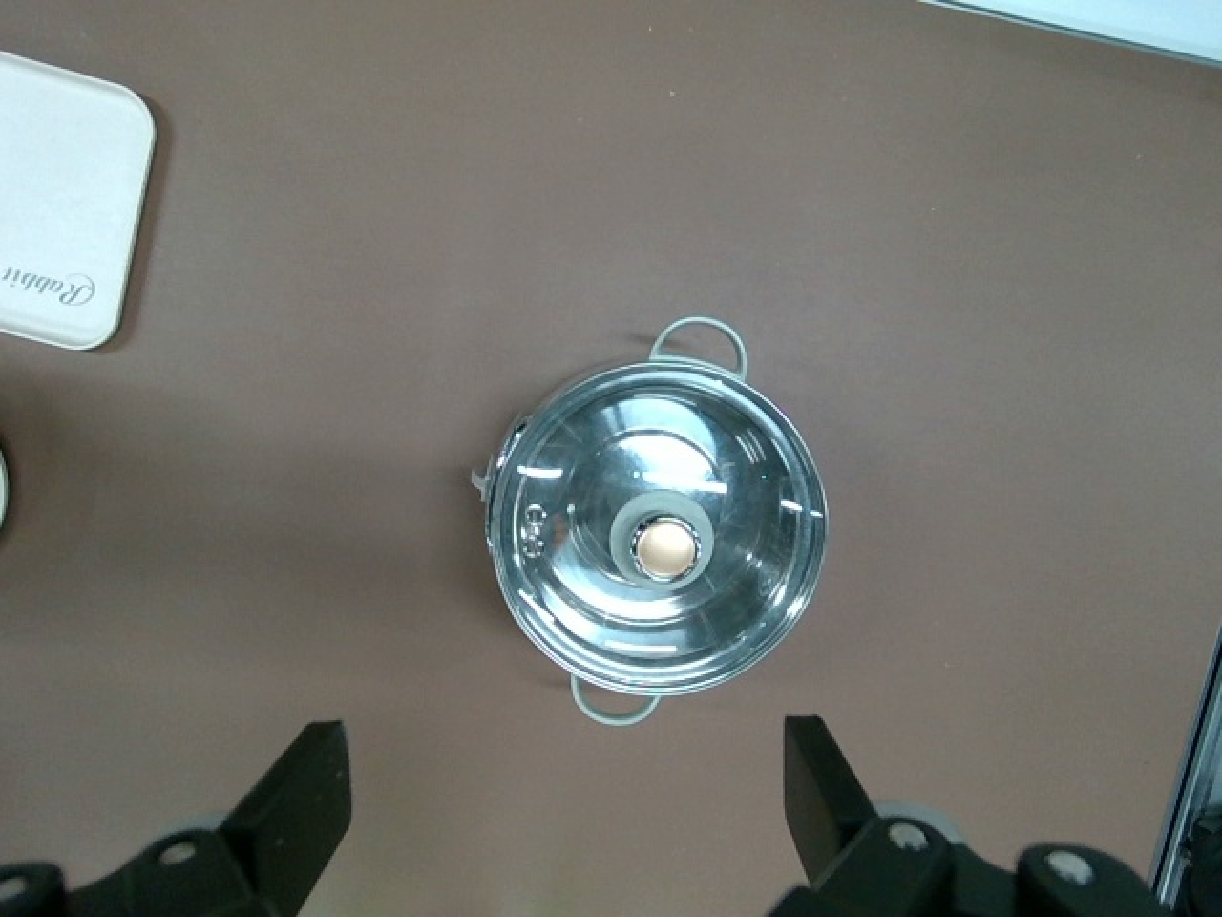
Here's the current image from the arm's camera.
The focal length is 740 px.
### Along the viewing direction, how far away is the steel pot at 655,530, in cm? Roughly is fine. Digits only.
48

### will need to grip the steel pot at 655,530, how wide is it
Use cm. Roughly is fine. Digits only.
25

